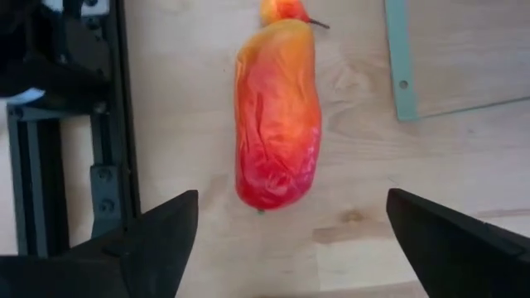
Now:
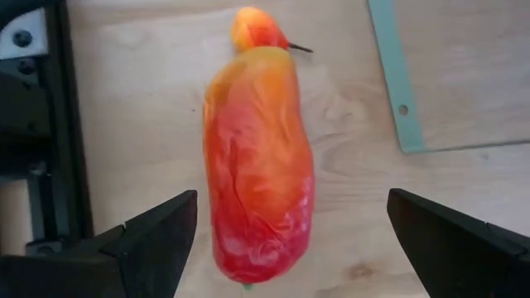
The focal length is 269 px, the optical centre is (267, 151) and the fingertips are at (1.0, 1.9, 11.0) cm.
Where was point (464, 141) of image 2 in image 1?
[453, 112]
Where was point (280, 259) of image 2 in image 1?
[288, 191]
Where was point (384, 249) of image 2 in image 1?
[374, 200]
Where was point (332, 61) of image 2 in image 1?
[345, 37]
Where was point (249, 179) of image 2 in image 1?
[270, 125]
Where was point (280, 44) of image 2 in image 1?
[302, 18]
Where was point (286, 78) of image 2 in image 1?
[305, 46]
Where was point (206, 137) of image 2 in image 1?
[237, 89]
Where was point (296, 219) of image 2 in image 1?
[304, 161]
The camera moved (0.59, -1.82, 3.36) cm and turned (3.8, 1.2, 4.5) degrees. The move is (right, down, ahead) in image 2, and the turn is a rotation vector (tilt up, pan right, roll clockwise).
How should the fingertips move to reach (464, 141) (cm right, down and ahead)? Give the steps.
Match in image 1: (453, 112)
Lens distortion: small
Without the rotation = (453, 112) rotated by (-3.8, -1.2, -4.5) degrees = (440, 117)
Parallax in x = 440 − 464 = -24 px
Pixels from centre = 440 − 267 = 173 px
Depth = (focal length × move right − pixels from centre × move ahead) / parallax = (269 × 0.59 − 173 × 3.36) / (-24) = (158.71 − 581.28) / (-24) = -422.57 / (-24) = 17.6 cm
Right of the camera ≈ 13.1 cm
Down from the camera ≈ -0.7 cm
From the fingertips = (right, down, depth) − fingertips = (13.1, -0.7, 17.6) − (1.0, 1.9, 11.0) = (12.1, -2.6, 6.6) cm
Would the fingertips close on that exact spot? no
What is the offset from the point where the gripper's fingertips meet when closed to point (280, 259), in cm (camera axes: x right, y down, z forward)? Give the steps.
Match in image 1: (288, 191)
Lens distortion: small
Without the rotation = (288, 191) rotated by (-3.8, -1.2, -4.5) degrees = (286, 208)
Parallax in y = 208 − 259 = -51 px
Pixels from centre = 208 − 151 = 57 px
Depth = (focal length × move down − pixels from centre × move ahead) / parallax = (269 × (-1.82) − 57 × 3.36) / (-51) = (-489.58 − 191.52) / (-51) = -681.1 / (-51) = 13.4 cm
Right of the camera = (x − centre x) × depth / focal length = (280 − 267) × 13.4 / 269 = 0.6 cm
Down from the camera = (y − centre y) × depth / focal length = (259 − 151) × 13.4 / 269 = 5.4 cm
From the fingertips = (right, down, depth) − fingertips = (0.6, 5.4, 13.4) − (1.0, 1.9, 11.0) = (-0.4, 3.5, 2.4) cm
Would the fingertips close on that exact spot? no
